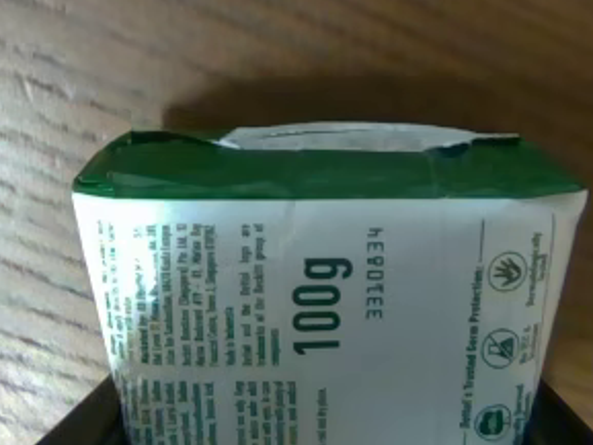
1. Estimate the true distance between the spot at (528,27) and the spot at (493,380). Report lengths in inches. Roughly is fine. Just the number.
2
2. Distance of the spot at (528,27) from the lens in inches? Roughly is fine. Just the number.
4
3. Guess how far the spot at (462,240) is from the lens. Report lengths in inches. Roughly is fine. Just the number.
3
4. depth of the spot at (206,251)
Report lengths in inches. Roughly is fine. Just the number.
3
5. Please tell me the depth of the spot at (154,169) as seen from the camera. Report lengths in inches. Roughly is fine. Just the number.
3
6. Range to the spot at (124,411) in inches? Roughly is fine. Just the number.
3
